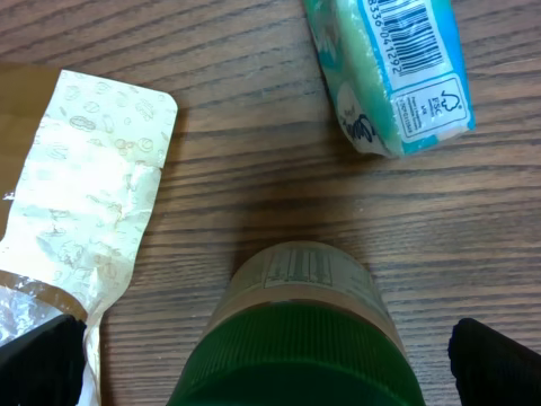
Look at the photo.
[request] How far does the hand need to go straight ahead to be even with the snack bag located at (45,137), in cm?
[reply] about 5 centimeters
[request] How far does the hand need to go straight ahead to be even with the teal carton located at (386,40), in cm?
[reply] about 3 centimeters
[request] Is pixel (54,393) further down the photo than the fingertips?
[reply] yes
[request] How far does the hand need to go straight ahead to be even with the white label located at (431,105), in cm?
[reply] about 2 centimeters
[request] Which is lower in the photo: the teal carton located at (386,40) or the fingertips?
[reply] the fingertips
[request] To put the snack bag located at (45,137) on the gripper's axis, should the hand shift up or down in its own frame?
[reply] up
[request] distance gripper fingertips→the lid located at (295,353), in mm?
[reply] about 20 millimeters
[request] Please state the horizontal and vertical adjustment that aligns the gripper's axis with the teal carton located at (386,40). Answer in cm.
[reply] 3 centimeters right, then 7 centimeters up
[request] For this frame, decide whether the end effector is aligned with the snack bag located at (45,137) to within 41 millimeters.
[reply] no
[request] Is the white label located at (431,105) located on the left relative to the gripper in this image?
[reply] no
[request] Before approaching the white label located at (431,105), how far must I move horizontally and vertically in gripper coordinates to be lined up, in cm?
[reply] 4 centimeters right, then 6 centimeters up
